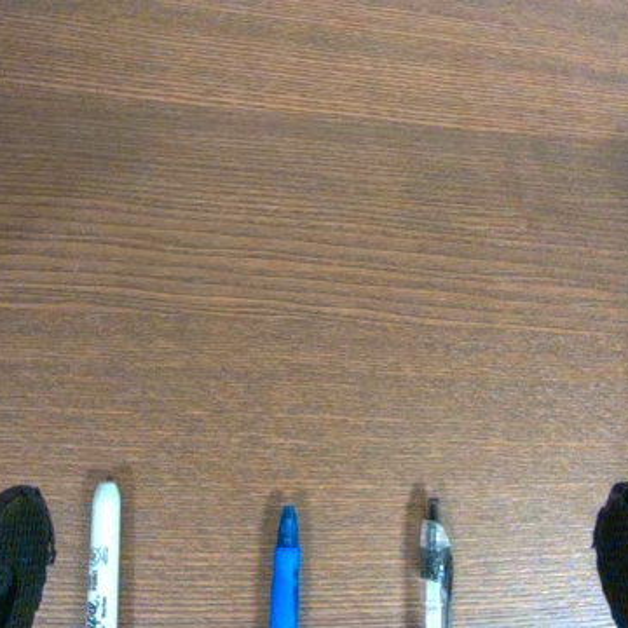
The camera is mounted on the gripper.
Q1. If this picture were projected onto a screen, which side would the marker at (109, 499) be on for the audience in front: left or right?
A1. left

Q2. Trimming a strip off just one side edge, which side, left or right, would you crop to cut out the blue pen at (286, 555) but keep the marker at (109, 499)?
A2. right

